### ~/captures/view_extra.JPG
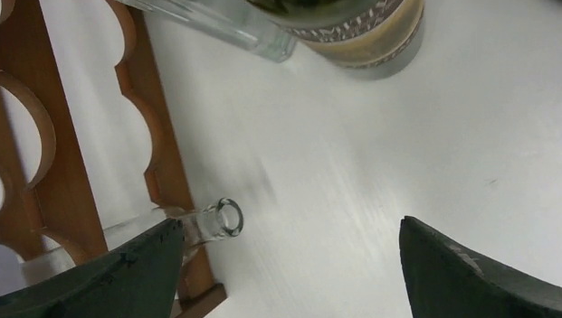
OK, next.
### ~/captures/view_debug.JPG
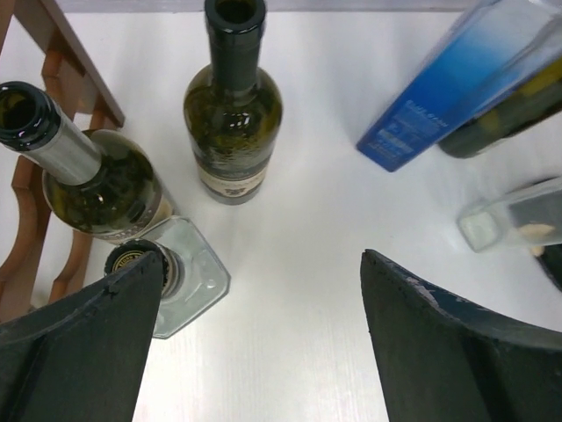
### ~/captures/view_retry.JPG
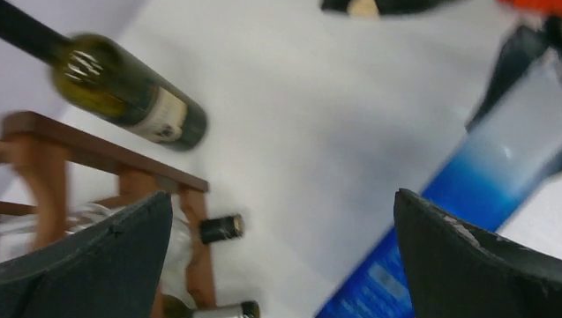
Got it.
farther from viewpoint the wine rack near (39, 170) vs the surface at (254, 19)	The surface at (254, 19).
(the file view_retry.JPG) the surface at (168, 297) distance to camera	442 millimetres.
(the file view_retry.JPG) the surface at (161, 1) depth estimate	607 millimetres.
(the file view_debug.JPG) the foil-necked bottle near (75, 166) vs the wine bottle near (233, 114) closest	The foil-necked bottle.
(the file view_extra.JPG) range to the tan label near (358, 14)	144 millimetres.
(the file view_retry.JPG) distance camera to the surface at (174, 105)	442 millimetres.
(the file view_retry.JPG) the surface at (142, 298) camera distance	118 millimetres.
